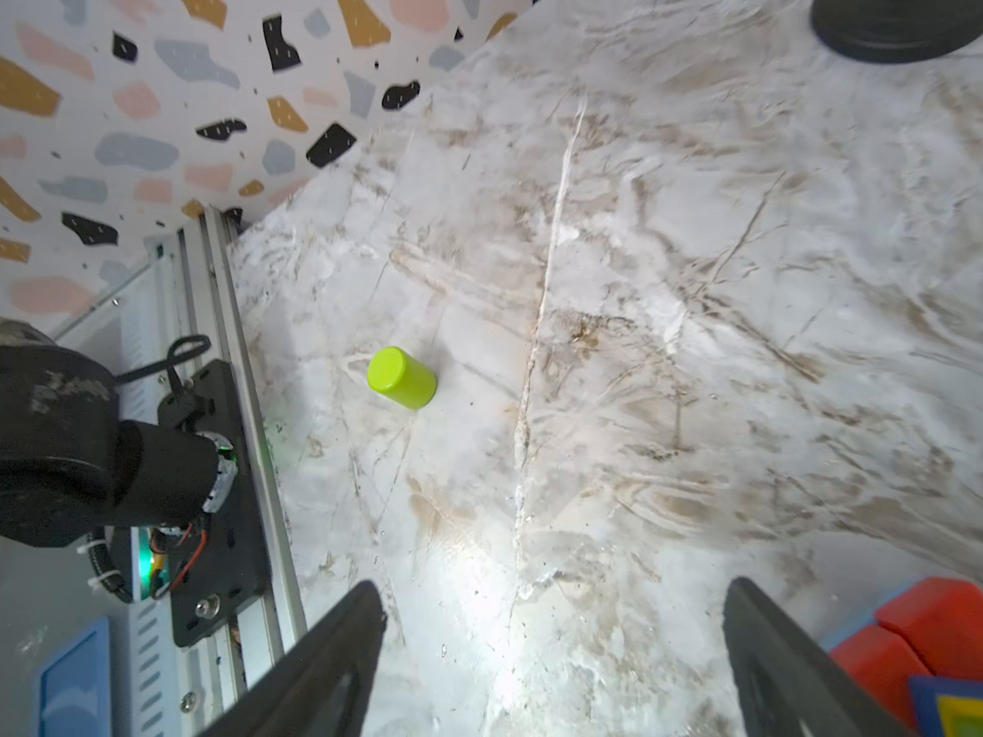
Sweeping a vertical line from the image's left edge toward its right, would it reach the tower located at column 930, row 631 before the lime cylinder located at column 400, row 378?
no

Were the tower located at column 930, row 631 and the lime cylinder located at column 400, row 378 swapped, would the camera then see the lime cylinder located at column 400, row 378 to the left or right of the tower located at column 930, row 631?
right

